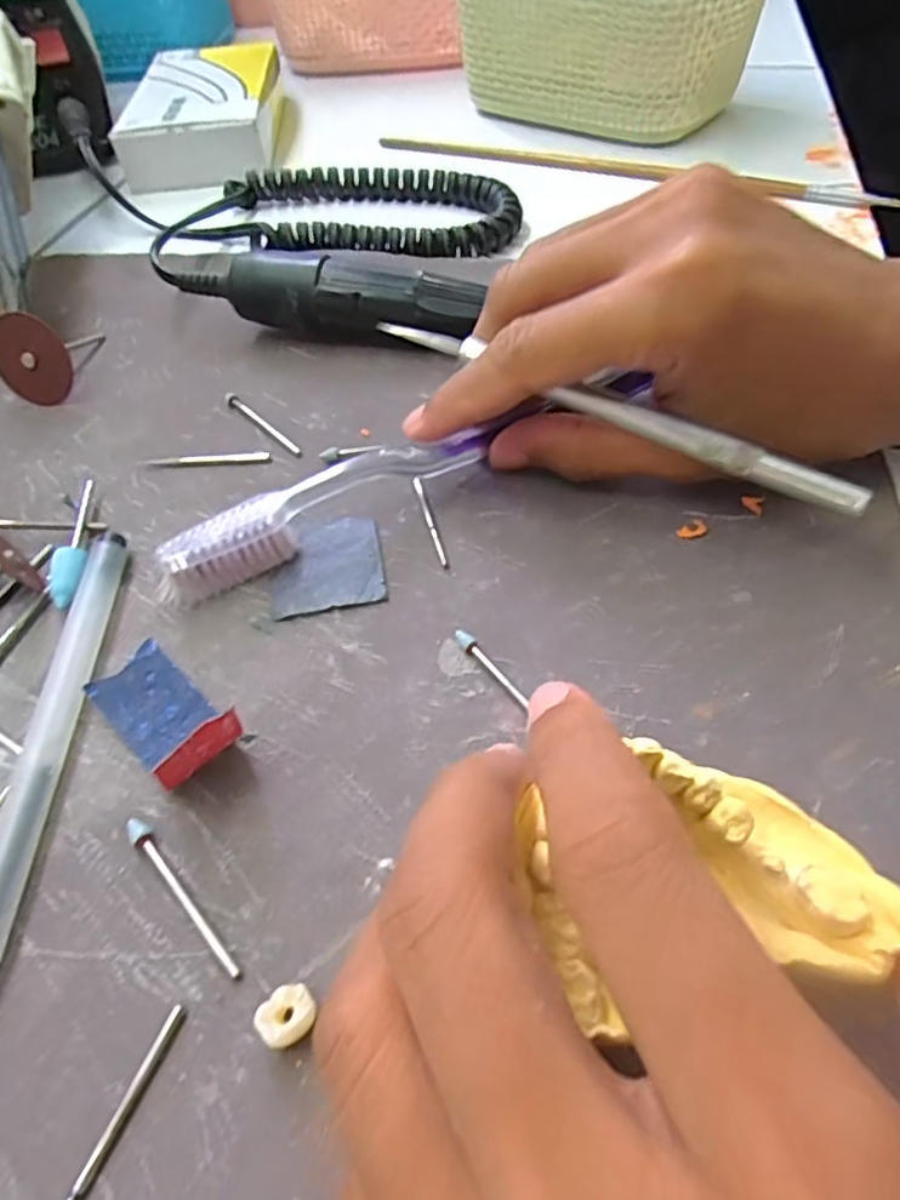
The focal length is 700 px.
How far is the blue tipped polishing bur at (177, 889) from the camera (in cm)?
14.4
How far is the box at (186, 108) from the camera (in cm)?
41.6
